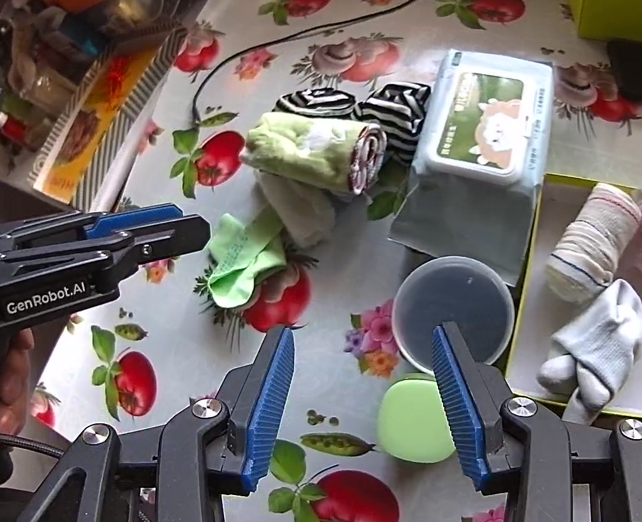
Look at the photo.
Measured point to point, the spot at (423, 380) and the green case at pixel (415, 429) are 0.028 meters apart.
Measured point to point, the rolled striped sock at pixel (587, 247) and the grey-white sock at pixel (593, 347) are 0.064 meters apart.
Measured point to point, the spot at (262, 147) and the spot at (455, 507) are 0.310 meters apart.
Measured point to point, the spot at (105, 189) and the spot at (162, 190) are 0.134 meters apart.
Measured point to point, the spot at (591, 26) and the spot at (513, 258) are 0.277 meters apart.
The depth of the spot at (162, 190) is 0.418 meters.
